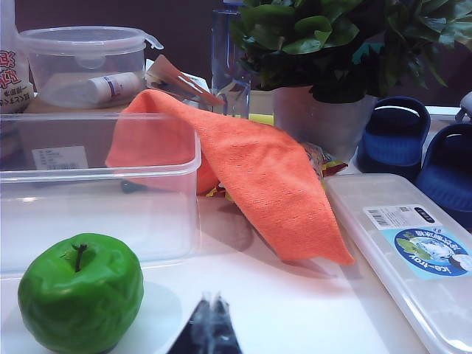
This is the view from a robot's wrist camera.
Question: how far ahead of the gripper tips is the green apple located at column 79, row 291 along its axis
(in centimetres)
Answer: 7.5 centimetres

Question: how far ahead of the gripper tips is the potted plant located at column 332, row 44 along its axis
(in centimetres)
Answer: 28.0 centimetres

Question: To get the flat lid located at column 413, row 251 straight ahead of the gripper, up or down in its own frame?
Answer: Down

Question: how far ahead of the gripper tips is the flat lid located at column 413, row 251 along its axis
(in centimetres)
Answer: 16.7 centimetres

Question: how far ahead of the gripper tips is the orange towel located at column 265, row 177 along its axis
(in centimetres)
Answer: 21.8 centimetres

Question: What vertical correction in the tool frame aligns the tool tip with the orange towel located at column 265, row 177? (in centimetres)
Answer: Down by 9.1 centimetres

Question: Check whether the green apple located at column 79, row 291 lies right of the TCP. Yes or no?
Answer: No

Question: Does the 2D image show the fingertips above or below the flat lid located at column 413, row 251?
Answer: Below

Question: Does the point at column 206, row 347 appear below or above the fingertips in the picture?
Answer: Below

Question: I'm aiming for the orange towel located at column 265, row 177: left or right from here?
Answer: Right

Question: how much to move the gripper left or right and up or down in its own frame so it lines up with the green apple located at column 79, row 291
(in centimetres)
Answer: Left by 9.1 centimetres, down by 8.7 centimetres

